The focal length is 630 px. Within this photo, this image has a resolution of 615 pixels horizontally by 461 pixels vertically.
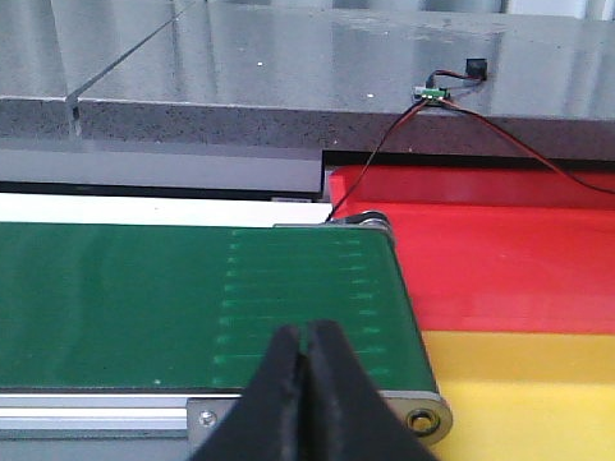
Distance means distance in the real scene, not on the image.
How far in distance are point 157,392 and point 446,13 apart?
0.96 meters

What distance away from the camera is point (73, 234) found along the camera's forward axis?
0.39 metres

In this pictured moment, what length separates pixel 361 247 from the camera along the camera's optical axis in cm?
38.6

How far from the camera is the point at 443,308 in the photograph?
0.45 m

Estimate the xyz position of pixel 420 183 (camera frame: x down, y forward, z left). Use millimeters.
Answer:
(-44, 585, -105)

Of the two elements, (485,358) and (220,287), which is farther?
(485,358)

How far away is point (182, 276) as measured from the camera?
35.2 cm

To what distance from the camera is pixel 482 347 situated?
0.38 m

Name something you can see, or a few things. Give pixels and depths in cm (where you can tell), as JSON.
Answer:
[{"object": "yellow tray", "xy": [590, 422], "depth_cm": 35.9}, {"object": "grey counter", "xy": [284, 63]}, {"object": "thin wire", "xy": [508, 136]}, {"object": "red tray", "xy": [513, 241], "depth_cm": 53.7}]

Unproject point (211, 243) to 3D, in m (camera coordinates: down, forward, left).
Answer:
(0.008, 0.383, 0.058)

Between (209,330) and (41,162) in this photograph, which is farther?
(41,162)

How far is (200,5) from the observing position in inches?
41.18

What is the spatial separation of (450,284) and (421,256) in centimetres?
4.3

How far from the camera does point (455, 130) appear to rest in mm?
554

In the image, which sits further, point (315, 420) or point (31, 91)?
point (31, 91)

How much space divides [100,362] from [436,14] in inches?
37.18

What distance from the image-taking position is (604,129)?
55.6 cm

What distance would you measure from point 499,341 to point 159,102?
345 millimetres
